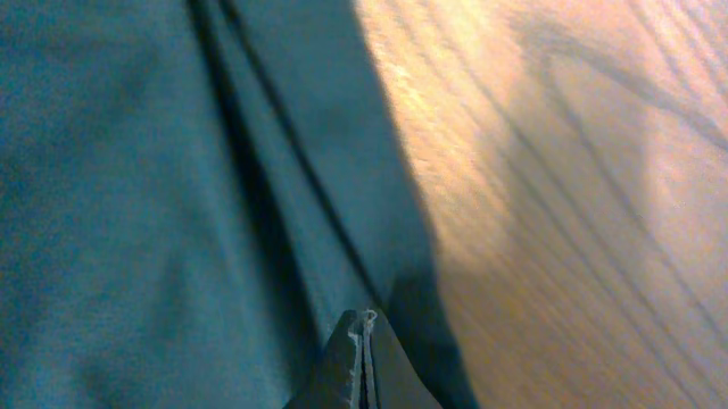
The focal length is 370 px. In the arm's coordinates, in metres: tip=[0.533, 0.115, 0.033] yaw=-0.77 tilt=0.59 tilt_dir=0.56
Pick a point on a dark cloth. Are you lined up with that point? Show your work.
Dark cloth: at (211, 217)
Spot straight below the gripper: (343, 314)
Offset right in the picture ≈ -0.047 m
Offset up in the picture ≈ 0.034 m
Picture right, in the arm's axes = (cos(yaw), sin(yaw)) = (cos(-0.77), sin(-0.77)) = (0.718, -0.696)
Picture up, in the arm's axes = (-sin(yaw), cos(yaw)) = (0.696, 0.718)
Move = offset right × picture right + offset up × picture up = -0.047 × (0.718, -0.696) + 0.034 × (0.696, 0.718) = (-0.010, 0.057) m
New position = tip + move = (0.533, 0.115) + (-0.010, 0.057) = (0.523, 0.172) m
Length of the move = √((-0.010)² + 0.057²) = 0.058 m
Lined up (within 0.02 m)? 0.058 ≥ 0.02, so no
